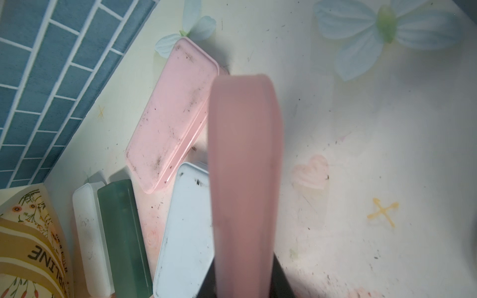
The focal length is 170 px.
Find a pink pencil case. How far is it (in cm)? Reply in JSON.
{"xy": [171, 123], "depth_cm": 22.2}
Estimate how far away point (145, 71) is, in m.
0.294
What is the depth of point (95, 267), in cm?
31.7
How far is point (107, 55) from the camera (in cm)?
33.3
